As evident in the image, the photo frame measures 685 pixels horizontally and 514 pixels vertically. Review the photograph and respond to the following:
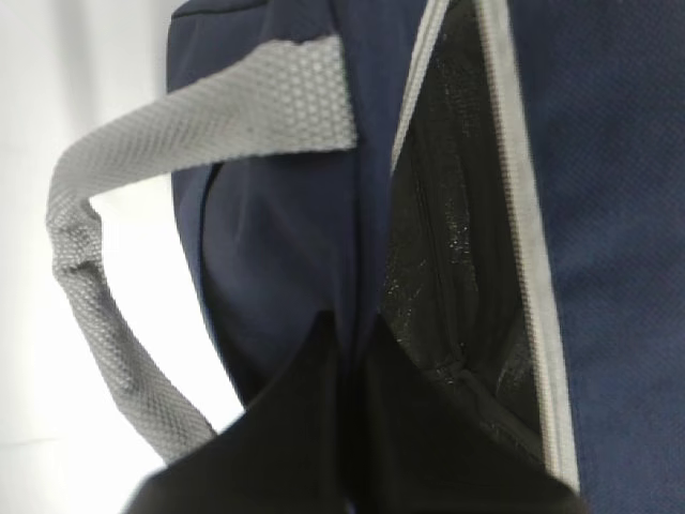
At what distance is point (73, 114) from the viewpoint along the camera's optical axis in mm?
303

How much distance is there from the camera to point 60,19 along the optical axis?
29.5cm

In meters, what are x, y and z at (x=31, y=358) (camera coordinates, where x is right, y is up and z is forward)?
(-0.185, -0.071, 0.317)

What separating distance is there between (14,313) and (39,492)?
114mm

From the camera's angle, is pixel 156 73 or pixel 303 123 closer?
pixel 303 123

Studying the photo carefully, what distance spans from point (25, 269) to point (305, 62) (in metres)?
0.286

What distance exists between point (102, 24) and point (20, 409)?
0.232m

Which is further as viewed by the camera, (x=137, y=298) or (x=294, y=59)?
(x=137, y=298)

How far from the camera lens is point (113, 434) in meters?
0.331

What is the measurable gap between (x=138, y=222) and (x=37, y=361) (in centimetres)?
10.2

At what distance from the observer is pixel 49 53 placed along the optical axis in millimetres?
296

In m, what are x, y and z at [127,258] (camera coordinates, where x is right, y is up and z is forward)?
(-0.130, -0.011, 0.320)

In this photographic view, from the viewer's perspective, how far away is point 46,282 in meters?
0.312

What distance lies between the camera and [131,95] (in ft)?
1.006

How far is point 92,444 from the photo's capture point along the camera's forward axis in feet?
1.081

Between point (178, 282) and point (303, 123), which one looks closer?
point (303, 123)

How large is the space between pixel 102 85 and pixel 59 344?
15.5 cm

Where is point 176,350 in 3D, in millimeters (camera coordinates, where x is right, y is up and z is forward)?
(-104, -70, 331)

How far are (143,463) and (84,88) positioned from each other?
23.1 cm

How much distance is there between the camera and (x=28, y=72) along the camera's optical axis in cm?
29.6

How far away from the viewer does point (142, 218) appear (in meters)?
0.319
